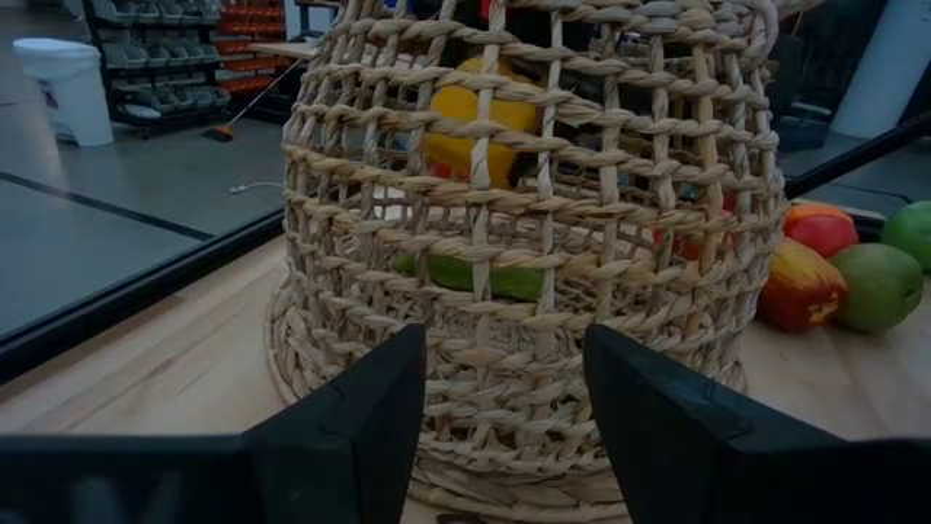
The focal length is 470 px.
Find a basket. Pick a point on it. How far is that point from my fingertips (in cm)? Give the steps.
Where the fingertips would meet: pixel (512, 348), depth ≈ 11.0 cm
Basket: pixel (637, 220), depth ≈ 19.4 cm
Ahead = object depth - fingertip depth = 19.4 - 11.0 = 8.4 cm
Right of the fingertips ≈ 6.0 cm
Down from the fingertips ≈ -3.8 cm
Distance = √(ahead² + right² + down²) = √(8.4² + 6.0² + (-3.8)²) = 11.0 cm
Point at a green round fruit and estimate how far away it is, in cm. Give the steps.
Position in the image: (880, 270)
Opposite edges: (873, 243), (882, 331)
Size in the image = √((882 - 873)² + (331 - 243)²) = 88 px
Real size ≈ 8.1 cm
Depth = focal length × real size / size in the image = 470 × 8.1 / 88 = 43.3 cm
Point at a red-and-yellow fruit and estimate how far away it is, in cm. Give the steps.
Position in the image: (803, 296)
Opposite edges: (783, 329), (820, 255)
Size in the image = √((820 - 783)² + (329 - 255)²) = 83 px
Real size ≈ 7.4 cm
Depth = focal length × real size / size in the image = 470 × 7.4 / 83 = 41.9 cm
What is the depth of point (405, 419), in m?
0.08
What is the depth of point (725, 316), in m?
0.23
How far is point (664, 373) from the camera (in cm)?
7.9
